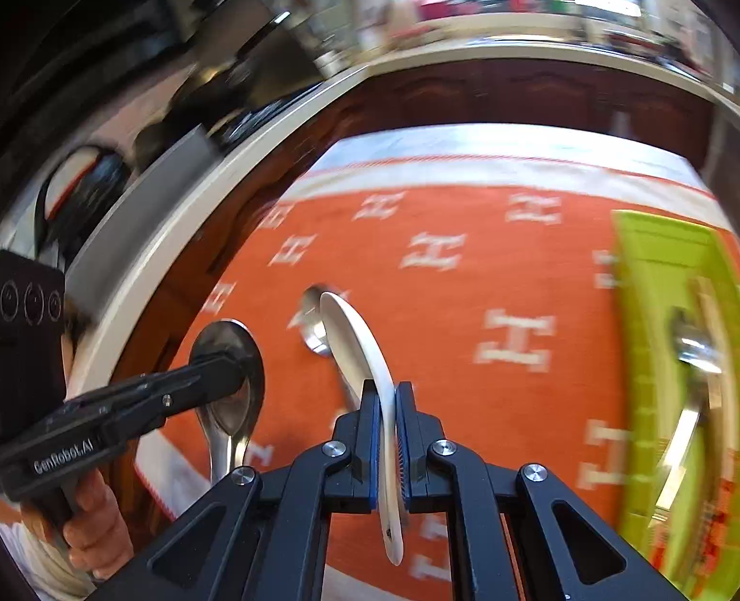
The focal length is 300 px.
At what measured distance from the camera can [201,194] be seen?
0.383 meters

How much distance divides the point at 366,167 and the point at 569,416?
15.53 inches

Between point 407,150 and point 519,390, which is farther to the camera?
point 407,150

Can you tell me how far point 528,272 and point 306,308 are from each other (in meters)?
0.179

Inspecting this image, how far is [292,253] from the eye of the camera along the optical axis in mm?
328

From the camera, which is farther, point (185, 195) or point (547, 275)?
point (185, 195)

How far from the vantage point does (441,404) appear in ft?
0.566

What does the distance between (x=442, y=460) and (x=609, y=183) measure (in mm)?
342

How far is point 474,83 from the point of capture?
0.624 meters

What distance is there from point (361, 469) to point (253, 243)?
1.226 ft

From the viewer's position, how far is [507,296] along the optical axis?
20.0 cm

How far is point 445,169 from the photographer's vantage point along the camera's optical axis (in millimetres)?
328

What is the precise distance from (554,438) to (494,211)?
0.680 feet

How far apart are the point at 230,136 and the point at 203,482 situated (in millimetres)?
668

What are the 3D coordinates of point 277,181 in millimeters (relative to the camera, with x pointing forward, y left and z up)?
(541, 187, 242)

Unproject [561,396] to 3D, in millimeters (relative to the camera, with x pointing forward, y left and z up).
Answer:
(144, -116, -57)

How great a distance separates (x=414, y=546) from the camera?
0.403 feet

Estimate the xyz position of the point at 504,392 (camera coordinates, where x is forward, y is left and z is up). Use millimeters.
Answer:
(161, -82, -56)

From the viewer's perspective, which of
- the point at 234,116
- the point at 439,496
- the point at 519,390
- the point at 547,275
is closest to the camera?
the point at 439,496

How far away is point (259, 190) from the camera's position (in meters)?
0.504

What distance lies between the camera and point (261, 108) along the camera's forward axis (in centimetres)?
66.4

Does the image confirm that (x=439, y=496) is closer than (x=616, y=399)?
Yes

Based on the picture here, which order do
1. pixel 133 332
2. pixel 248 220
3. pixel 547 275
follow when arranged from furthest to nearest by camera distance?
pixel 248 220
pixel 133 332
pixel 547 275
